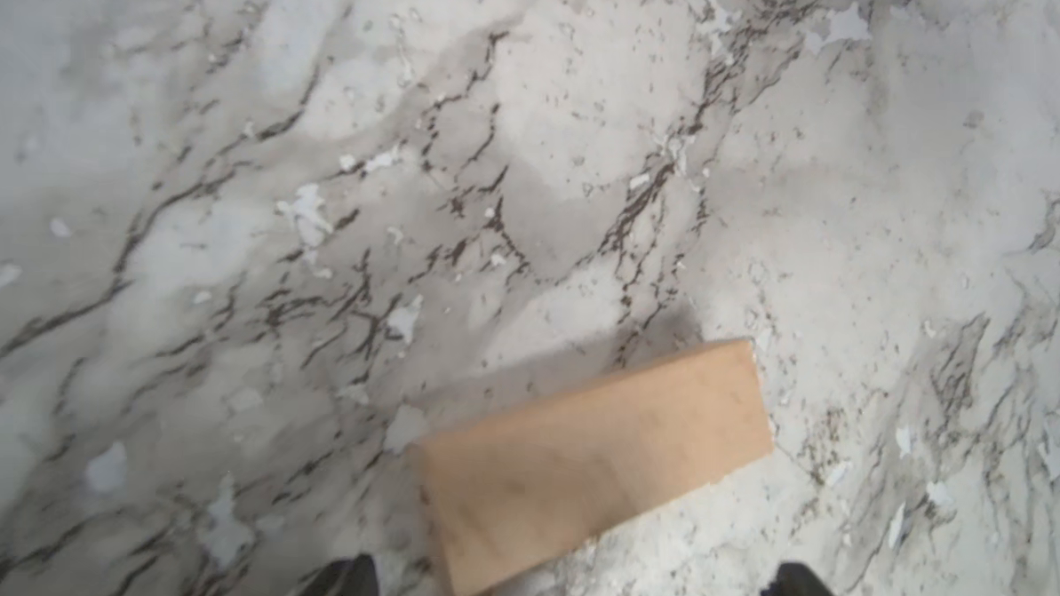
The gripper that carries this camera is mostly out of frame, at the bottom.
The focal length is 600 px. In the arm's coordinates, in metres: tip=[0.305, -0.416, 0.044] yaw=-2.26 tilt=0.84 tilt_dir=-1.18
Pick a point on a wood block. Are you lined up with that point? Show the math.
Wood block: pixel (532, 478)
Where the gripper would land if lowered straight down: (529, 566)
Error right in the image ≈ 0.001 m
Error up in the image ≈ 0.013 m
Image right, in the arm's axes = (cos(yaw), sin(yaw)) = (cos(-2.26), sin(-2.26)) = (-0.636, -0.772)
Image up, in the arm's axes = (-sin(yaw), cos(yaw)) = (0.772, -0.636)
Move = error right * image right + error up * image up = 0.001 * (-0.636, -0.772) + 0.013 * (0.772, -0.636) = (0.009, -0.009) m
Goal = tip + move = (0.305, -0.416) + (0.009, -0.009) = (0.314, -0.425) m
Length of the move = sqrt(0.009^2 + (-0.009)^2) = 0.013 m
Lined up (within 0.02 m)? 0.013 < 0.02, so yes
